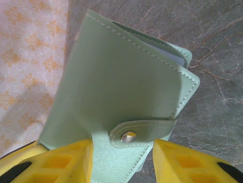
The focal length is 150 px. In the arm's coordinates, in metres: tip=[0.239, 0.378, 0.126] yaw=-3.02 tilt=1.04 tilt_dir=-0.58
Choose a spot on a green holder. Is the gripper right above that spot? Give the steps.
Green holder: at (121, 87)
Going straight down, the gripper lands at: (129, 145)
Offset right in the image ≈ 0.007 m, ignoring height (the point only appears left of the landing spot because of the viewpoint)
Offset up in the image ≈ 0.035 m
Image right, in the arm's axes = (cos(yaw), sin(yaw)) = (cos(-3.02), sin(-3.02)) = (-0.993, -0.121)
Image up, in the arm's axes = (-sin(yaw), cos(yaw)) = (0.121, -0.993)
Move = offset right × image right + offset up × image up = 0.007 × (-0.993, -0.121) + 0.035 × (0.121, -0.993) = (-0.003, -0.036) m
Goal = tip + move = (0.239, 0.378) + (-0.003, -0.036) = (0.236, 0.342) m
Length of the move = √((-0.003)² + (-0.036)²) = 0.036 m
Lined up (within 0.02 m)? 0.036 ≥ 0.02, so no
